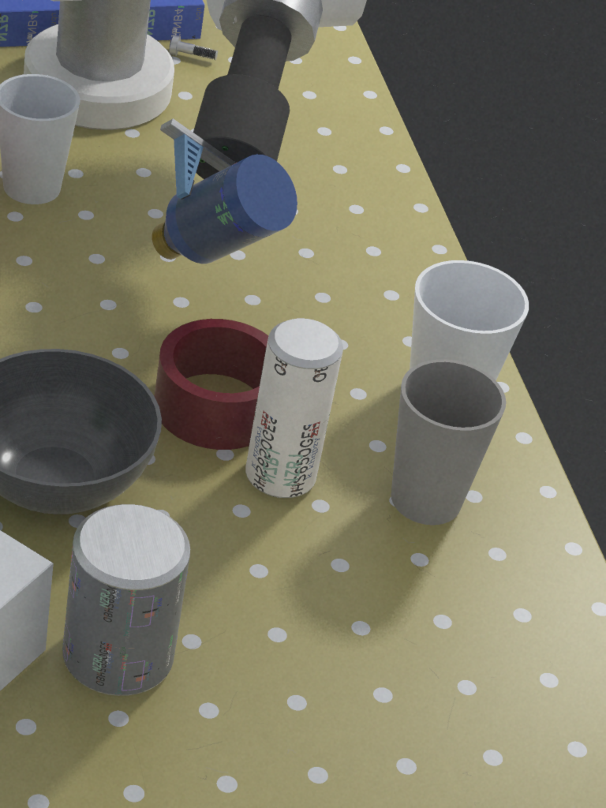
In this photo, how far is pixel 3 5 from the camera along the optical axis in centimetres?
183.7

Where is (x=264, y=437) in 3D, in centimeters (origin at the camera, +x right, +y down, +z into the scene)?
(-2.7, 2.4, 142.3)

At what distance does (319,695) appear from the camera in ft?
4.34

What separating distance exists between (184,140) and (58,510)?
319mm

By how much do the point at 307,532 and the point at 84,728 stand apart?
0.24 metres

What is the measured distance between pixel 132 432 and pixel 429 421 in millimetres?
222

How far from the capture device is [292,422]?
1404 mm

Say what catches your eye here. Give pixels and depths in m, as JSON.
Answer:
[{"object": "bottle", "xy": [228, 211], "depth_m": 1.474}]

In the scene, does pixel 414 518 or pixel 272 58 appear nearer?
pixel 414 518

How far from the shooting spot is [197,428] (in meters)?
1.48

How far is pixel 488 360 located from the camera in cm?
150.2

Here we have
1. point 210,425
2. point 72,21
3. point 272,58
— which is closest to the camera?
point 210,425

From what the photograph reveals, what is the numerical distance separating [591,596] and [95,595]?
38.8 centimetres

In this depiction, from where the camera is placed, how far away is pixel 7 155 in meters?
1.65

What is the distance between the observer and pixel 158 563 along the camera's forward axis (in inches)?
48.79

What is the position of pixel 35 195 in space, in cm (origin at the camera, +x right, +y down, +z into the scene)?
(-22.5, -17.6, 167.3)

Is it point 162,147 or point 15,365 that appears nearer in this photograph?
point 15,365

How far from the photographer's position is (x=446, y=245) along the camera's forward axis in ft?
5.65
